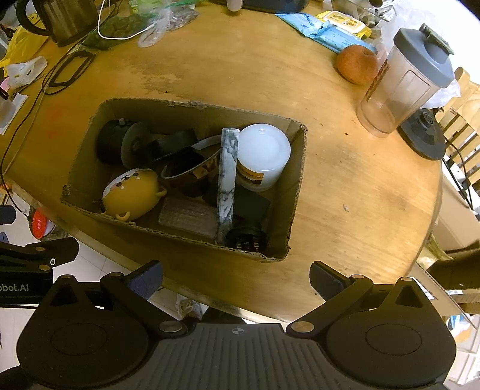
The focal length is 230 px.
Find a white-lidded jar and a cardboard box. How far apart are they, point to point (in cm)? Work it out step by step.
White-lidded jar: pixel (264, 146), depth ≈ 21.0 cm
Cardboard box: pixel (165, 117), depth ≈ 23.7 cm
Offset in the image plane ≈ 11.8 cm
Depth offset = 23.7 - 21.0 = 2.7 cm
Straight-line distance = √(offset in the image plane² + depth offset²) = √(11.8² + 2.7²) = 12.1 cm
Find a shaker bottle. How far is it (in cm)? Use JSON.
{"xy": [385, 107], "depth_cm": 24.5}
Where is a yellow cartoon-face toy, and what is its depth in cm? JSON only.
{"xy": [130, 195], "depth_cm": 20.7}
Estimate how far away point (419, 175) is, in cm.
28.8
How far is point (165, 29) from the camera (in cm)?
34.8
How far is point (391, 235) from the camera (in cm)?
26.0
